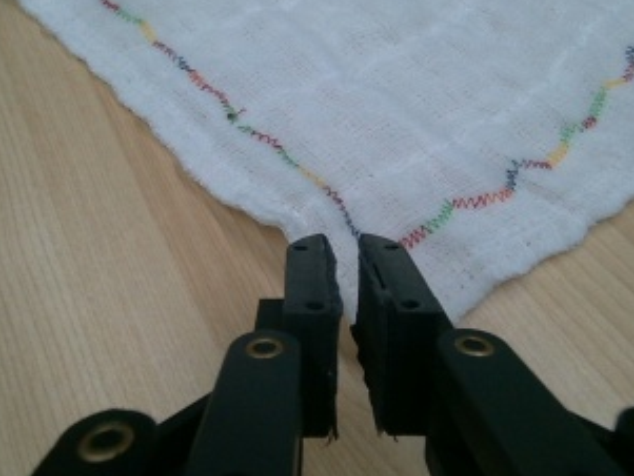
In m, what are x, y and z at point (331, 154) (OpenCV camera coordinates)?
(0.005, -0.029, 0.163)

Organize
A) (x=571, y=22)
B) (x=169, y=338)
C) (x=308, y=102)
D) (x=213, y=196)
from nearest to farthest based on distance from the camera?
(x=169, y=338) → (x=213, y=196) → (x=308, y=102) → (x=571, y=22)

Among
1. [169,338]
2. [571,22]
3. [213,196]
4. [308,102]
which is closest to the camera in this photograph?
[169,338]

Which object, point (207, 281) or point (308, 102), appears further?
point (308, 102)

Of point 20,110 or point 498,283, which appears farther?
point 20,110

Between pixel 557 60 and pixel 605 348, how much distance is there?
0.393 ft

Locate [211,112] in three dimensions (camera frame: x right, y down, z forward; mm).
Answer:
(-39, -47, 170)

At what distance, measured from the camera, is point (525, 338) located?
13.8cm

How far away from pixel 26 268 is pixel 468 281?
13.4 centimetres

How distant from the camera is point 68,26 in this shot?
18.9cm

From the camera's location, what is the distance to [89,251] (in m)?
0.14

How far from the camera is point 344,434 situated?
122mm

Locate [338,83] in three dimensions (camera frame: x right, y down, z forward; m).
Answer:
(0.008, -0.060, 0.178)

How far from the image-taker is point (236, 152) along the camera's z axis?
162 millimetres

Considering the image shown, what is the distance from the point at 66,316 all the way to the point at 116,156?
5.9 centimetres

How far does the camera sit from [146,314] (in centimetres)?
13.4

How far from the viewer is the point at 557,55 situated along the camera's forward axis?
192 millimetres

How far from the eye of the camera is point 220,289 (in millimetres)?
139

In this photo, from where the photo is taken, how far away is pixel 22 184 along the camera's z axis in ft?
0.50

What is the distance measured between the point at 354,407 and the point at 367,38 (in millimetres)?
145

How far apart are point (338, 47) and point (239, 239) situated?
0.311 ft

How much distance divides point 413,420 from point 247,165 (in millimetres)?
108

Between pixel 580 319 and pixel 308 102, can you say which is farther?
pixel 308 102
